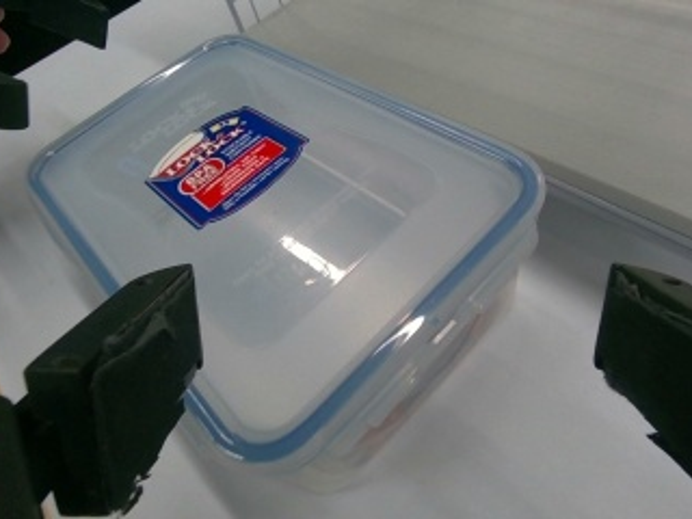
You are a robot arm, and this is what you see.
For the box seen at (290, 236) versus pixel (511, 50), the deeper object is pixel (511, 50).
